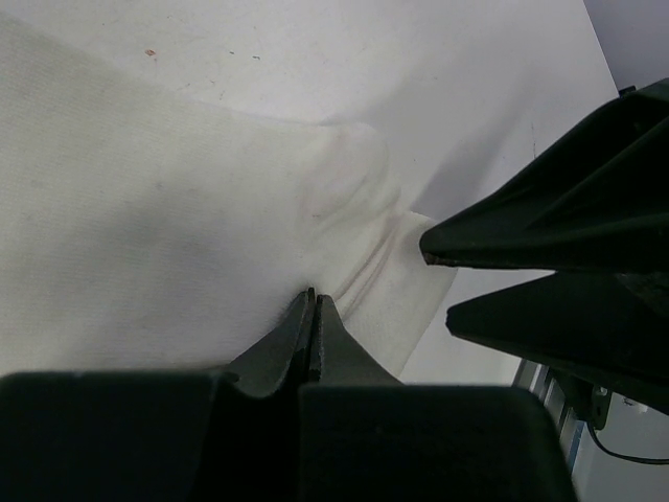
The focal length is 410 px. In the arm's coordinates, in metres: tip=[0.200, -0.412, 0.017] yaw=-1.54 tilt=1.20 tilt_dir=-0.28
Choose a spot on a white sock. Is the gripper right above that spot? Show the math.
White sock: pixel (157, 241)
Going straight down, the gripper lands at: (306, 303)
Offset right in the picture ≈ -0.056 m
Offset up in the picture ≈ 0.015 m
Picture right, in the arm's axes = (cos(yaw), sin(yaw)) = (cos(-1.54), sin(-1.54)) = (0.031, -1.000)
Picture up, in the arm's axes = (-sin(yaw), cos(yaw)) = (1.000, 0.031)
Move = offset right × picture right + offset up × picture up = -0.056 × (0.031, -1.000) + 0.015 × (1.000, 0.031) = (0.013, 0.056) m
Goal = tip + move = (0.200, -0.412) + (0.013, 0.056) = (0.213, -0.356) m
Distance to move = √(0.013² + 0.056²) = 0.057 m
Lined up (within 0.02 m)? 0.057 ≥ 0.02, so no
